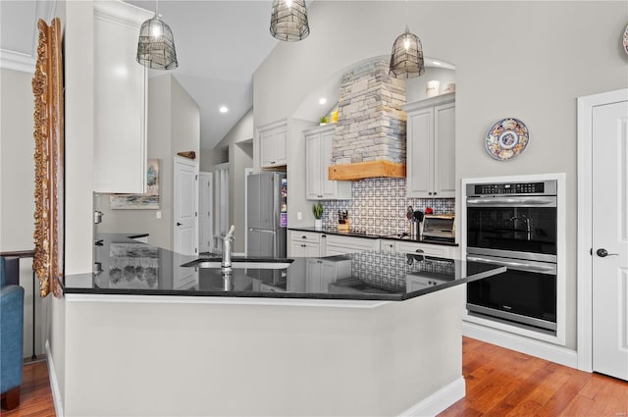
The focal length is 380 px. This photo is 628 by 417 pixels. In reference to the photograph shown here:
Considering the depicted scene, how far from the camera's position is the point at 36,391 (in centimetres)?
262

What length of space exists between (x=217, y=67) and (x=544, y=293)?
19.6 ft

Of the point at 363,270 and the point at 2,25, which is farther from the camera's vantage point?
the point at 2,25

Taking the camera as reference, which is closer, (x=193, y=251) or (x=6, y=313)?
(x=6, y=313)

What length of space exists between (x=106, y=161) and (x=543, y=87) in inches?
131

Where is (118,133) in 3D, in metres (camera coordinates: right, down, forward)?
(-1.14, -0.43, 2.23)

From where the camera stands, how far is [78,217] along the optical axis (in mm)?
1974

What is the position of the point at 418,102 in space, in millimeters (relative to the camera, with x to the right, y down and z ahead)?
(1191, -1208, 4379)

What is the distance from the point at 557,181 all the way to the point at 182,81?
6223 millimetres

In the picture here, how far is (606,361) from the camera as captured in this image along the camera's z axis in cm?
286

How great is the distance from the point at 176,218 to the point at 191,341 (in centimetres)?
549

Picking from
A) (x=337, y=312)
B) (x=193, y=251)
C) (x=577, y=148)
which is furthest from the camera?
(x=193, y=251)

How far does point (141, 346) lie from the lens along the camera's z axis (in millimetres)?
1879

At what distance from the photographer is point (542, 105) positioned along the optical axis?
3.21 meters

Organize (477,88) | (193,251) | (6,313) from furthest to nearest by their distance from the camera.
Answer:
(193,251) > (477,88) > (6,313)

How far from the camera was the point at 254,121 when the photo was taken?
6.67m

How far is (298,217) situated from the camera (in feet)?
19.4

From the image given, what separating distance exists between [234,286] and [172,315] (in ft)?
1.19

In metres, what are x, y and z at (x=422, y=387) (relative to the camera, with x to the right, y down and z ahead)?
(0.62, 1.03, 2.21)

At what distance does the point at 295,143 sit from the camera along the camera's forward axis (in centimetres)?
589

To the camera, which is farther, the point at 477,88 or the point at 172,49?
the point at 477,88

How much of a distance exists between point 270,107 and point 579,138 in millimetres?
4511

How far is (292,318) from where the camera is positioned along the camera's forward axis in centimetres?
187
